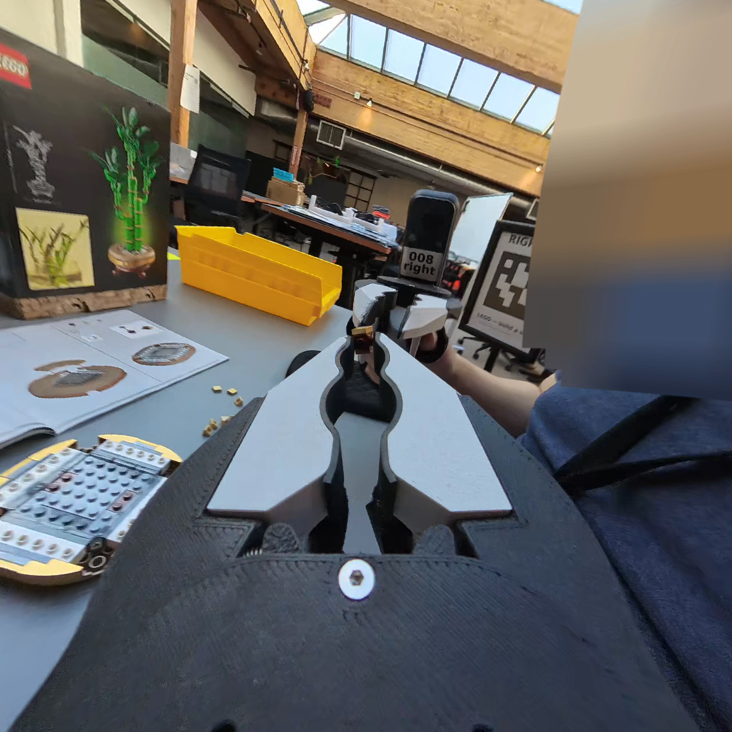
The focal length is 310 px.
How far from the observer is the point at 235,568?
5.2cm

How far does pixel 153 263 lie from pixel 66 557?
1.427 feet

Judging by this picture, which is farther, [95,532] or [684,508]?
[95,532]

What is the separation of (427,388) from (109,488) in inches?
8.98

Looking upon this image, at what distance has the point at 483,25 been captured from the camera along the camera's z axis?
10.864ft

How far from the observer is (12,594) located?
15.7 cm

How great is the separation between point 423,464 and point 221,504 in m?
0.046

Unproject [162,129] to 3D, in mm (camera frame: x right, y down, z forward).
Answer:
(-272, -316, 411)

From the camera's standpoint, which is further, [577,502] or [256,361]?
[256,361]

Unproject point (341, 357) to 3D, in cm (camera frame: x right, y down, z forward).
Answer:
(-0.9, -0.3, 11.6)

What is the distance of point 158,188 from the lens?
17.11 inches

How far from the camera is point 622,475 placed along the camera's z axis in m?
0.175

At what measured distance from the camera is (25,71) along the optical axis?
28.1cm

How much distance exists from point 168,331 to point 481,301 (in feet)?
2.518

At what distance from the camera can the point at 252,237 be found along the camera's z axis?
738mm

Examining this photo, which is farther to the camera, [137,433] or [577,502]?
[137,433]

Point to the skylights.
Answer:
(455, 75)

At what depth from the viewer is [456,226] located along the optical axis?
3513mm
